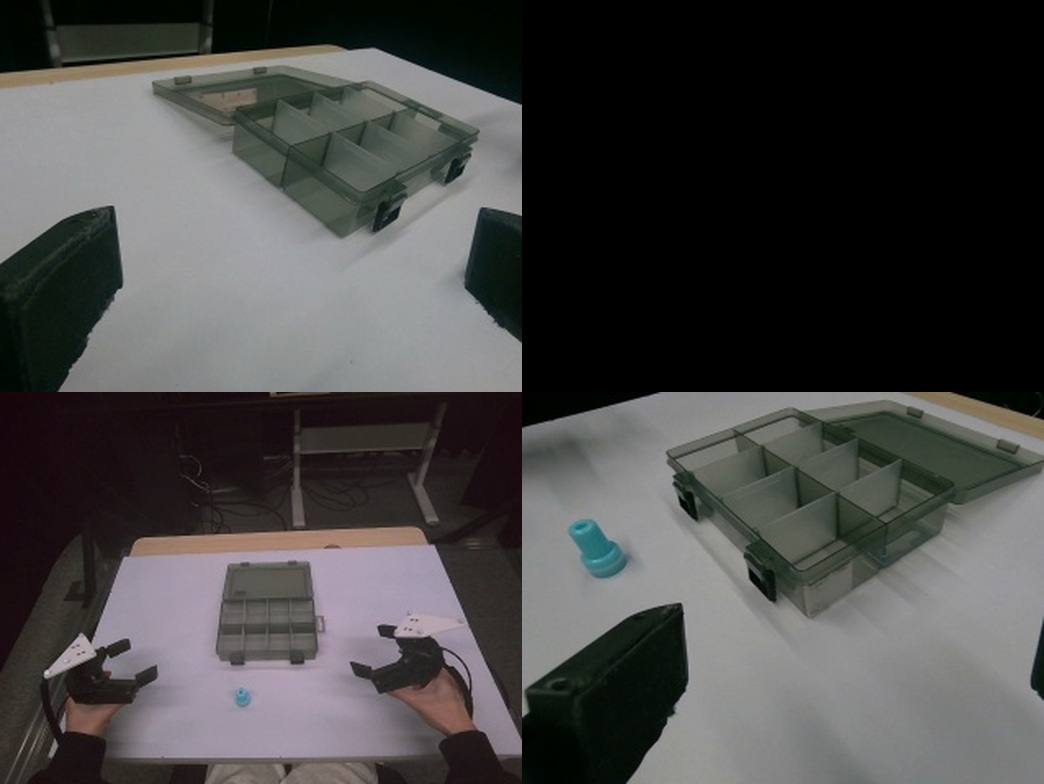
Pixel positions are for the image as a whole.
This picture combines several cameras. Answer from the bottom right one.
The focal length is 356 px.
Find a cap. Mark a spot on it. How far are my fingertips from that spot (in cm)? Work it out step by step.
Where the fingertips would meet: at (851, 609), depth ≈ 11.2 cm
Cap: at (598, 547), depth ≈ 24.4 cm
Forward = object depth − fingertip depth = 24.4 − 11.2 = 13.2 cm
Right of the fingertips ≈ -16.5 cm
Down from the fingertips ≈ -3.4 cm
Straight-line distance = √(forward² + right² + down²) = √(13.2² + (-16.5)² + (-3.4)²) = 21.4 cm
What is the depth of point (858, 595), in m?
0.230
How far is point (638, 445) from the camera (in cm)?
40.4
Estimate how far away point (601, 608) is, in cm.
23.7
